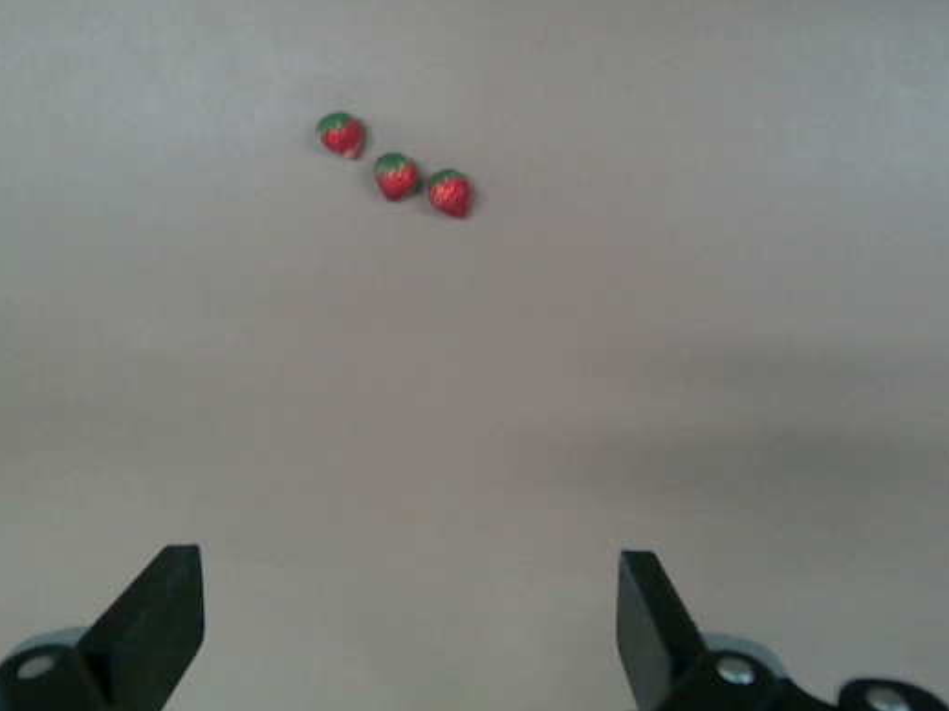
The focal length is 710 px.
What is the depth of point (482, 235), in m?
0.575
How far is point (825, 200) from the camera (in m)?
0.556
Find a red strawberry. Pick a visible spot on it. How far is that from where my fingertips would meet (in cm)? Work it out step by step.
Where the fingertips would meet: pixel (417, 565), depth ≈ 16.4 cm
Red strawberry: pixel (343, 134), depth ≈ 53.7 cm
Ahead = object depth − fingertip depth = 53.7 − 16.4 = 37.3 cm
Right of the fingertips ≈ -8.1 cm
Down from the fingertips ≈ -19.0 cm
Distance = √(ahead² + right² + down²) = √(37.3² + (-8.1)² + (-19.0)²) = 42.6 cm
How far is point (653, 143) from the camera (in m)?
0.555
